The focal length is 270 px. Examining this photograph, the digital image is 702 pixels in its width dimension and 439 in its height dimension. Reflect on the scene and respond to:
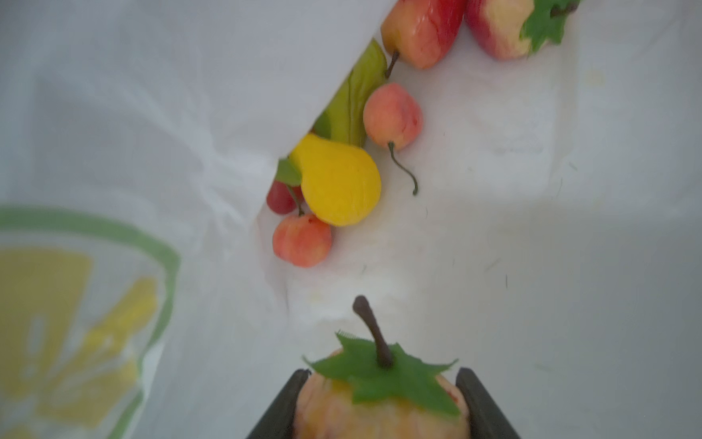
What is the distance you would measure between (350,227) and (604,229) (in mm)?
152

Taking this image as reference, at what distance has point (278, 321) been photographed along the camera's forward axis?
223mm

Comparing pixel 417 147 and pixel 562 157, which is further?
pixel 417 147

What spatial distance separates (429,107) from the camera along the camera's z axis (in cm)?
19.9

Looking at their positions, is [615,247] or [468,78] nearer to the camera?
[615,247]

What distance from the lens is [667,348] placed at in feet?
0.362

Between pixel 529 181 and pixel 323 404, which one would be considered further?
pixel 529 181

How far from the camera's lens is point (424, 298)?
169 mm

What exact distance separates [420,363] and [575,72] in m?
0.186

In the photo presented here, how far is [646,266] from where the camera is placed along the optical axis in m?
0.120

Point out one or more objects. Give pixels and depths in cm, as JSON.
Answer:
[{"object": "leafy fruit", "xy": [377, 424], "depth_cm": 6.3}]

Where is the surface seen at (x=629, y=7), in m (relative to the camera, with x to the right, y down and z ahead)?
(0.163, -0.117, 0.151)

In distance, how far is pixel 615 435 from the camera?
112 mm

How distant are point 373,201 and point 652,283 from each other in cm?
14.9

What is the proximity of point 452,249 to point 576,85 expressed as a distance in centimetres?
11.7

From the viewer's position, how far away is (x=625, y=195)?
0.131m

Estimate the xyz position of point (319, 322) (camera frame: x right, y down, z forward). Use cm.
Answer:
(-2.3, 7.3, 20.2)

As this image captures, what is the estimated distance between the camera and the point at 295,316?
0.704 feet
